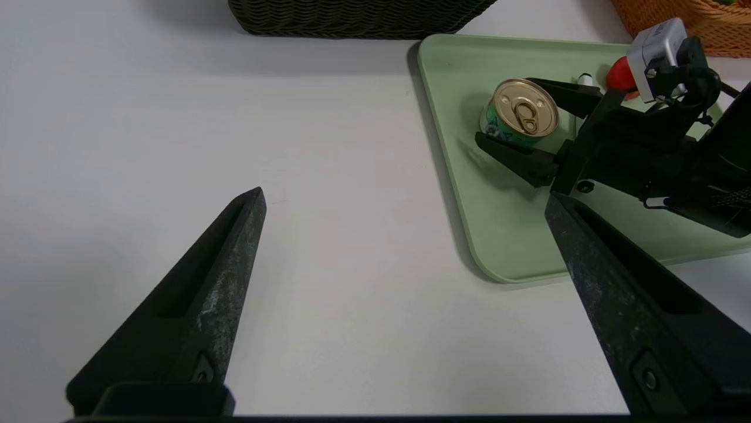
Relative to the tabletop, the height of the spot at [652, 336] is 21.2 cm.
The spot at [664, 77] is 13.5 cm above the tabletop.
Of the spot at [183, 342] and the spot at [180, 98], the spot at [180, 98] is lower.
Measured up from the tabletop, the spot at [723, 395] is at 22.2 cm.
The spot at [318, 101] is 0.0 cm above the tabletop.
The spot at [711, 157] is 11.4 cm above the tabletop.
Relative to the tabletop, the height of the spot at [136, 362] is 20.1 cm.
